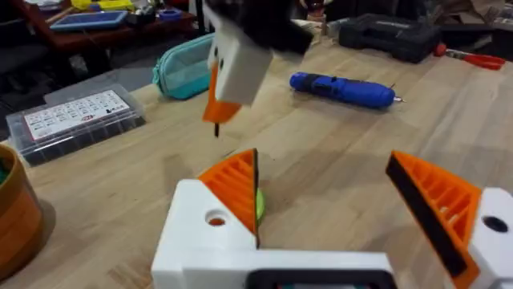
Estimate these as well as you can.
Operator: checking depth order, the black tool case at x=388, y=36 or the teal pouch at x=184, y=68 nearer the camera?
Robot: The teal pouch
